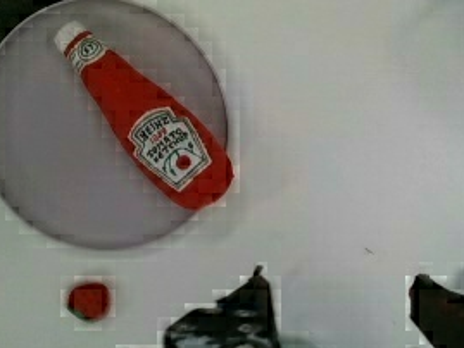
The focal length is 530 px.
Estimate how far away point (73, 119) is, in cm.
51.2
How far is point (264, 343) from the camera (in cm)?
11.6
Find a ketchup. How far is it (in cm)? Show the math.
Location: (178, 154)
Edge pixels: (58, 33), (220, 195)
Size in pixels = √((220 - 58)² + (195 - 33)²) = 229 px
Physical size ≈ 21.6 cm
Depth = focal length × physical size / size in pixels = 530 × 21.6 / 229 = 50.0 cm
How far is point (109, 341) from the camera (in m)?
0.529
